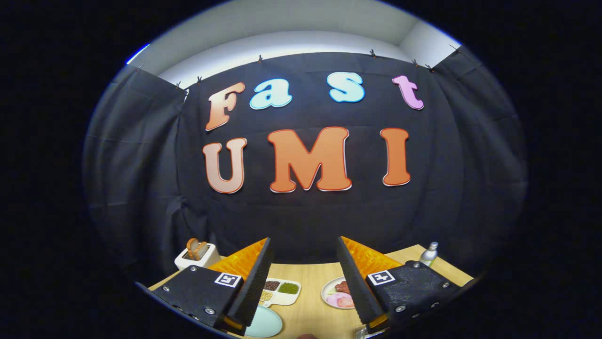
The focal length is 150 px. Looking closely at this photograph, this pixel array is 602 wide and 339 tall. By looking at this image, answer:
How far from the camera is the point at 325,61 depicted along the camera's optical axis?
2.127 feet

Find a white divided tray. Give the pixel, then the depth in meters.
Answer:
[280,290], 0.389 meters

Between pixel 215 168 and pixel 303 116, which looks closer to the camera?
pixel 303 116

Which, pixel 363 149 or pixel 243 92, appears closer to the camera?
pixel 363 149

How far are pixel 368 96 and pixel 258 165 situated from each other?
66.4cm

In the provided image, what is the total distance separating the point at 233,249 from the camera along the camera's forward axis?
0.809m

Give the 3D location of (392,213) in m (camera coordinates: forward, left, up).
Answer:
(0.646, -0.426, -0.211)

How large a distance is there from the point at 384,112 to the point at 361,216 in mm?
580

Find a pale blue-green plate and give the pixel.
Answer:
(265, 325)

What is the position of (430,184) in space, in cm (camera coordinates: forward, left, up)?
(61.5, -66.3, -5.5)

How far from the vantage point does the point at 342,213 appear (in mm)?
667

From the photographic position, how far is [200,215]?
80.5 centimetres

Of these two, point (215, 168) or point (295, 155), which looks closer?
point (295, 155)

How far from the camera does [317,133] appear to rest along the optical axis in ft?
2.162

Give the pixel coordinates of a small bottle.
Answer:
[428,254]

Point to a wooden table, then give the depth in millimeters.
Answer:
(310,272), 529 millimeters

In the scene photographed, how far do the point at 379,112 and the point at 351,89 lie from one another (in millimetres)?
198

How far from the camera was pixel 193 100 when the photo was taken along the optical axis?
750 millimetres

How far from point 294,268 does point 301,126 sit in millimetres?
737

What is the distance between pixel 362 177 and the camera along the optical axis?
64.8 centimetres

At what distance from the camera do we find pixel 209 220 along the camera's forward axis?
0.809m
